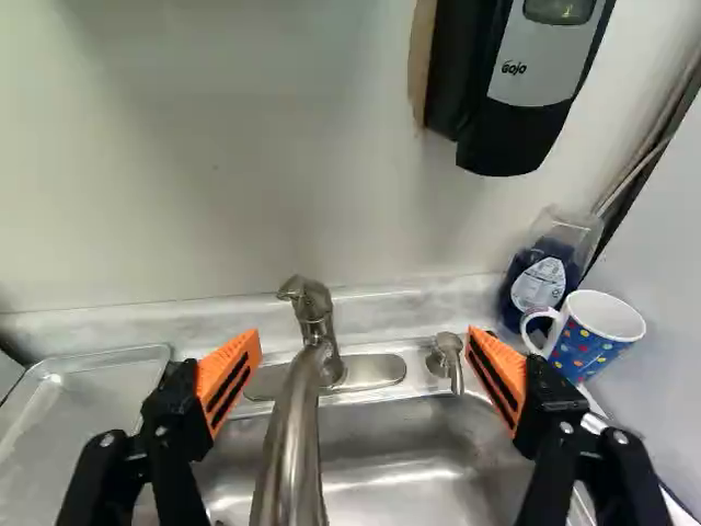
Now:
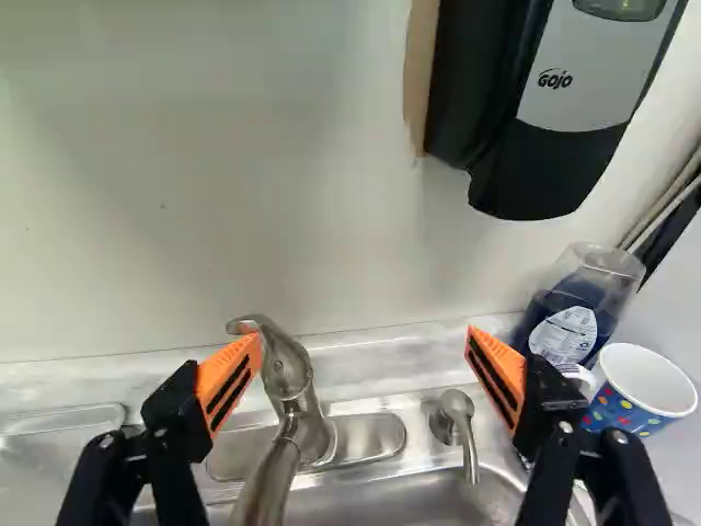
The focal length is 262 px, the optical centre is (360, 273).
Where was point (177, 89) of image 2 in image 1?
[232, 74]
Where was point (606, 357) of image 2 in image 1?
[573, 301]
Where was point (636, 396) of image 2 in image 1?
[595, 326]
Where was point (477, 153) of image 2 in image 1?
[461, 125]
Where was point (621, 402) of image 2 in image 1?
[581, 332]
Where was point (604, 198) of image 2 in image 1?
[576, 167]
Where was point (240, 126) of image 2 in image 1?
[278, 104]
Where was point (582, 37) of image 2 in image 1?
[532, 37]
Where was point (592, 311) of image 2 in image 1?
[560, 261]
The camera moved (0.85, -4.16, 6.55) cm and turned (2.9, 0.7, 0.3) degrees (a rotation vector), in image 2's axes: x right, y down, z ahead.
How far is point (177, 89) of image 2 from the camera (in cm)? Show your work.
Match in image 1: (232, 74)
Lens distortion: small
With the camera's turn undone = (232, 74) rotated by (-2.9, -0.7, -0.3) degrees = (232, 94)
Disparity in x = 232 - 177 = 55 px
Pixels from centre = 232 - 360 = -128 px
Depth = (focal length * move right - pixels from centre * move ahead) / disparity = (262 * 0.85 - (-128) * 6.55) / 55 = (222.7 - (-838.4)) / 55 = 1061.1 / 55 = 19.3 cm
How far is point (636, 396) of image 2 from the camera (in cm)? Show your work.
Match in image 1: (595, 326)
Lens distortion: too large to triangulate
Depth: about 25.3 cm
